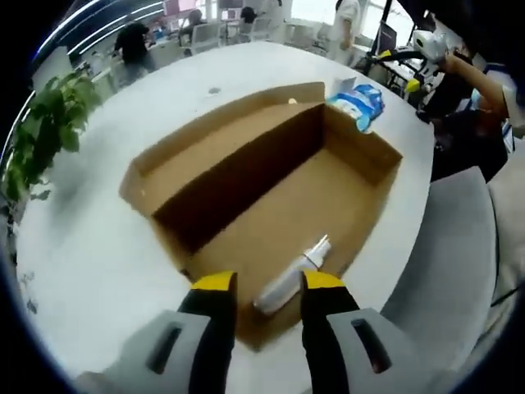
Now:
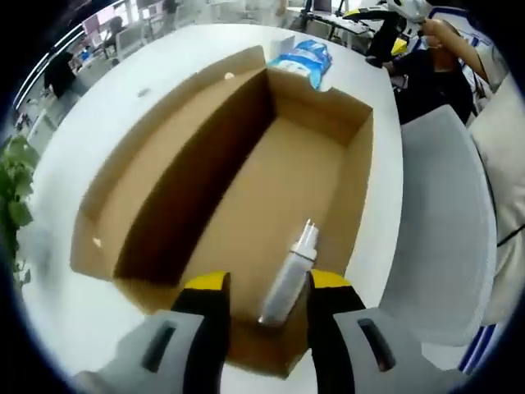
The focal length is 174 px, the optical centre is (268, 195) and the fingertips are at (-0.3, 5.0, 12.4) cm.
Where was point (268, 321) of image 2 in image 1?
[261, 307]
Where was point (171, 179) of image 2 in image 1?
[218, 173]
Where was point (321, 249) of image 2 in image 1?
[329, 261]
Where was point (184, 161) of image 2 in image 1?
[236, 161]
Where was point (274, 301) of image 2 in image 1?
[270, 294]
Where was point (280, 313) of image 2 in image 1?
[273, 304]
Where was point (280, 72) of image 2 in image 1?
[335, 110]
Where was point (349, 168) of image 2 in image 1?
[370, 202]
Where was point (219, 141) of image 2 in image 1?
[271, 152]
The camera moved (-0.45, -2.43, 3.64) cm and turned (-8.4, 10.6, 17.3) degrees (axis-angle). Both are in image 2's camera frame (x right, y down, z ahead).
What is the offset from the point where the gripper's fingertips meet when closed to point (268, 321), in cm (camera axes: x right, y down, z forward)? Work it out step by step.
Same point in image 1: (261, 307)
Lens distortion: too large to triangulate
Depth ≈ 13.3 cm
Right of the camera ≈ 0.0 cm
Down from the camera ≈ 11.9 cm
From the fingertips = (right, down, depth) - fingertips = (0.0, 11.9, 13.3) - (-0.3, 5.0, 12.4) = (0.3, 6.9, 0.9) cm
Between the fingers? no
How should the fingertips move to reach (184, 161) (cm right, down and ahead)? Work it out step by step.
Same point in image 1: (236, 161)
Lens distortion: too large to triangulate
Depth ≈ 13.8 cm
Right of the camera ≈ -7.4 cm
Down from the camera ≈ -3.0 cm
From the fingertips = (right, down, depth) - fingertips = (-7.4, -3.0, 13.8) - (-0.3, 5.0, 12.4) = (-7.1, -8.0, 1.4) cm
Between the fingers? no
